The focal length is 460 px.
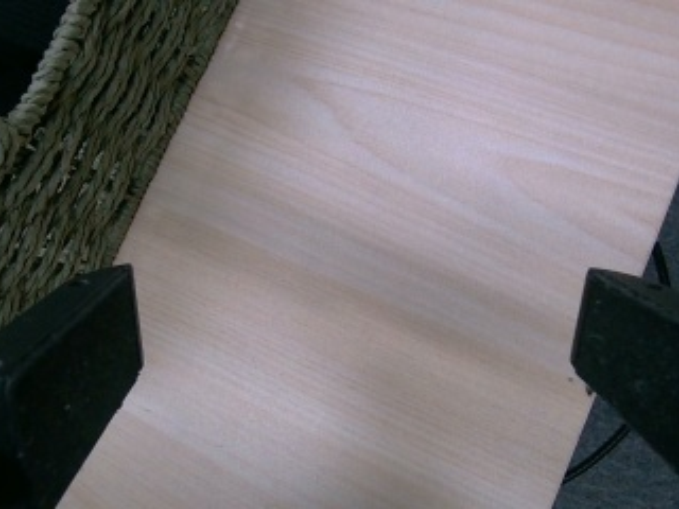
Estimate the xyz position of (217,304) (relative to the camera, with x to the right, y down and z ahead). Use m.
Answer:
(-0.048, 0.019, 0.177)

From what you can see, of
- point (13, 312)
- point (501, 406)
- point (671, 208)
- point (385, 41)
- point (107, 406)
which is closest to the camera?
point (107, 406)

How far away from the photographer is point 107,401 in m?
0.078

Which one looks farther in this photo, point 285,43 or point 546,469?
point 285,43

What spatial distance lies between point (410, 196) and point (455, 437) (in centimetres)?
8.8

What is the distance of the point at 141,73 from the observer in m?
0.154

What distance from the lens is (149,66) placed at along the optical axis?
0.514ft

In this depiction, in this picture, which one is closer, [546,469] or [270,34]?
[546,469]

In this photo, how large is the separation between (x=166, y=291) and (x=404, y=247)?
95 millimetres

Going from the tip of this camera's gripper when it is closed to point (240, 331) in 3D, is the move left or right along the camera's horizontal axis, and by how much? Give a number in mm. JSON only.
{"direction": "left", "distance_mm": 41}

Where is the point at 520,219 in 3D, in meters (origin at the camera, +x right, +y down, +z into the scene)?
(0.065, -0.013, 0.169)

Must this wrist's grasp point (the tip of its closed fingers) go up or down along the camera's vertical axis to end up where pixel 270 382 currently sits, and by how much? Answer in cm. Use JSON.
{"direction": "down", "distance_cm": 4.1}

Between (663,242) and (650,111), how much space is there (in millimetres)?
774

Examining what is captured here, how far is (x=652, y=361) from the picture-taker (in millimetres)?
78

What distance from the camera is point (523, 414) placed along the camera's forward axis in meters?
0.161

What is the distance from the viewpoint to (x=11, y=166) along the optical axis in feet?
0.397

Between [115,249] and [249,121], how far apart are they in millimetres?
74

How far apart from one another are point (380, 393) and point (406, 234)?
59 mm

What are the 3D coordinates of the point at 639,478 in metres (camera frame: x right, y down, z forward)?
(0.492, 0.368, 0.780)

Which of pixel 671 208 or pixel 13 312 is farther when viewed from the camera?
pixel 671 208

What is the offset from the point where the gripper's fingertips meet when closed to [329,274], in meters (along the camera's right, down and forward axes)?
(-0.007, 0.001, 0.061)

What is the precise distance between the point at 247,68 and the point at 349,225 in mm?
79

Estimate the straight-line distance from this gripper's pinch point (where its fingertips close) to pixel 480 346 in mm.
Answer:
75

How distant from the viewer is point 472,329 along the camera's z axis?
166mm

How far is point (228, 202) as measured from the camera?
18.2 centimetres

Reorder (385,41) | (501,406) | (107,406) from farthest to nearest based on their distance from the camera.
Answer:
(385,41)
(501,406)
(107,406)

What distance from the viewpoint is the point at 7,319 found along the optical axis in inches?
5.47
